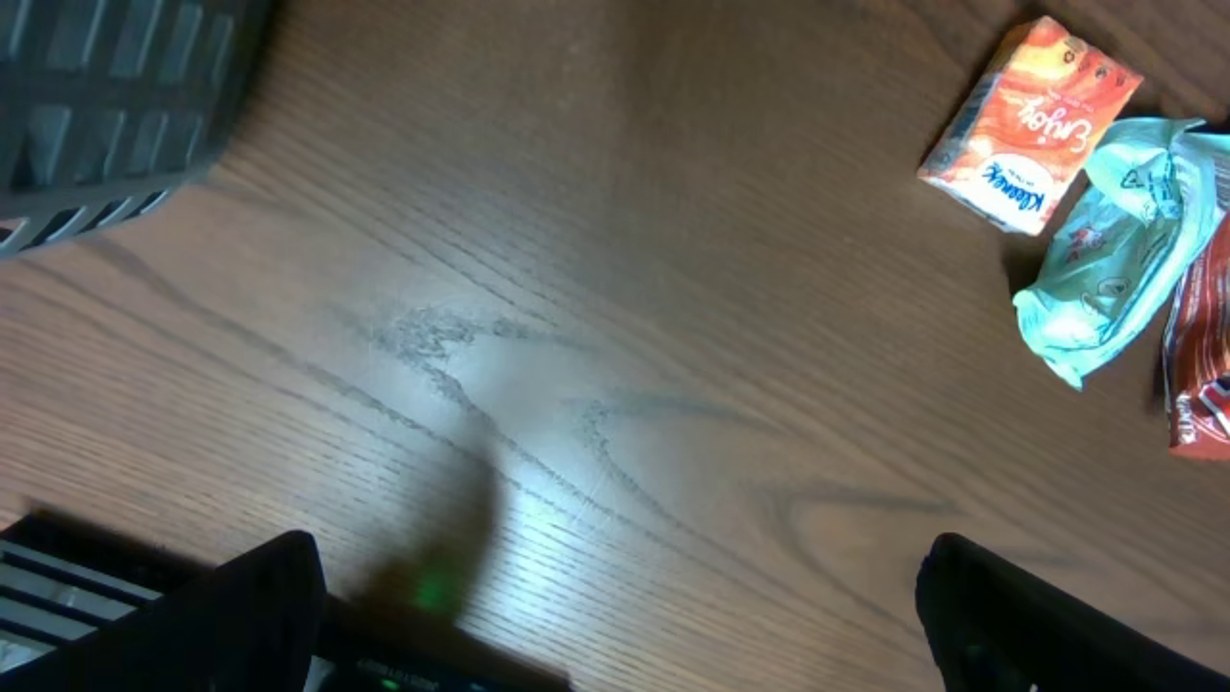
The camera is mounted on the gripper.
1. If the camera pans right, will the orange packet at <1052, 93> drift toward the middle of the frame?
Yes.
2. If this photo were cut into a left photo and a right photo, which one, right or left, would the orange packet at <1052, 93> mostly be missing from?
Left.
